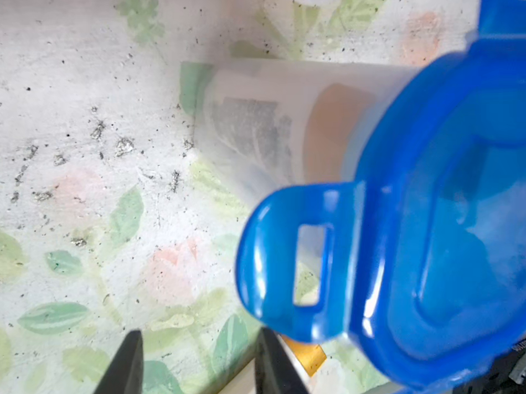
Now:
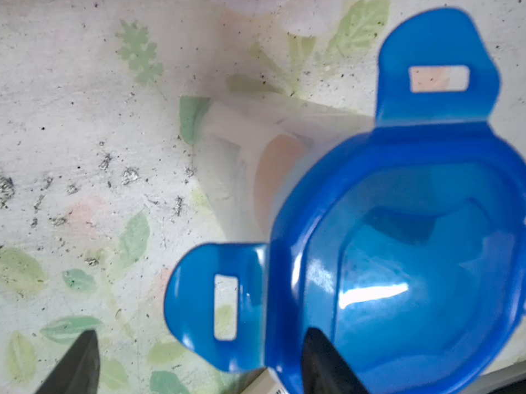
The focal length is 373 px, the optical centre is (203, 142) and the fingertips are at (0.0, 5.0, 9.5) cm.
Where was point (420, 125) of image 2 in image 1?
[515, 39]
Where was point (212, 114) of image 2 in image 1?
[218, 81]
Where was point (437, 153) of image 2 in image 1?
out of view
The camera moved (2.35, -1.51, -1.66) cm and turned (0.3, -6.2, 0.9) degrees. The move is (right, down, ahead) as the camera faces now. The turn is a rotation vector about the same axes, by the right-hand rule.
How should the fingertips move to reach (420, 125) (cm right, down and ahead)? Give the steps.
Same point in image 1: (515, 39)
Lens distortion: small
With the camera's turn undone = (515, 39) rotated by (-0.3, 6.2, -0.9) degrees = (588, 25)
Shift in x = 588 - 420 = 168 px
Pixels from centre = 588 - 203 = 385 px
Depth = (focal length · move right - pixels from centre · move ahead) / shift = (373 · 2.35 - 385 · (-1.66)) / 168 = (876.55 - (-639.1)) / 168 = 1515.65 / 168 = 9.0 cm
Right of the camera = (x - centre x) · depth / focal length = (420 - 203) · 9.0 / 373 = 5.2 cm
Down from the camera = (y - centre y) · depth / focal length = (125 - 142) · 9.0 / 373 = -0.4 cm
From the fingertips = (right, down, depth) - fingertips = (5.2, -0.4, 9.0) - (0.0, 5.0, 9.5) = (5.2, -5.4, -0.5) cm
Would the fingertips close on that exact spot? no
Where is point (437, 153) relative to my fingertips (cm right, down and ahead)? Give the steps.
Same point in image 1: out of view, so can't triangulate
Depth by eye ≈ 9.3 cm
Right of the camera = (x - centre x) · depth / focal length = (437 - 203) · 9.3 / 373 = 5.8 cm
Down from the camera = (y - centre y) · depth / focal length = (153 - 142) · 9.3 / 373 = 0.3 cm
From the fingertips = (right, down, depth) - fingertips = (5.8, 0.3, 9.3) - (0.0, 5.0, 9.5) = (5.8, -4.7, -0.2) cm
Would the fingertips close on that exact spot? no
